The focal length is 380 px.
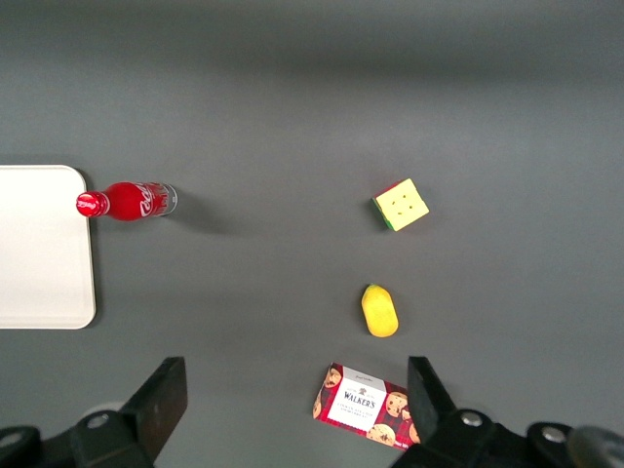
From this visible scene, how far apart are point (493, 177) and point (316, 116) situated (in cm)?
28.9

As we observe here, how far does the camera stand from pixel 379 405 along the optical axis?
23.38 inches

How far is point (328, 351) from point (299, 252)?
0.17 m

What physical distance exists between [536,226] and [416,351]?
27.5cm

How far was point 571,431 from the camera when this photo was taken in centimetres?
9.0

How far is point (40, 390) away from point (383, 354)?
0.58 metres

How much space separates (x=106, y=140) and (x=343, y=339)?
48.8 centimetres

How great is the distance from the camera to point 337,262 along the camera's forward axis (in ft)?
1.97

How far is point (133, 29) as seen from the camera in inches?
21.93

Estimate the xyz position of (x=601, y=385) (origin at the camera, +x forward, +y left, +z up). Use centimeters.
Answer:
(62.3, -47.7, -25.3)

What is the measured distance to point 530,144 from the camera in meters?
0.57

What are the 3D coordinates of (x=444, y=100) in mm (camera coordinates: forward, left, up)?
(566, -193, 202)

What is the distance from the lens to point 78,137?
1.892 ft

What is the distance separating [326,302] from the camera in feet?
1.99

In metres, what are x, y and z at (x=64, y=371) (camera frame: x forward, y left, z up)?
(0.624, 0.422, -0.231)

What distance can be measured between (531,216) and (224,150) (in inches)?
19.31

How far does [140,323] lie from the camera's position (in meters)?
0.61

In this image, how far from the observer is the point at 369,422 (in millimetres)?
598
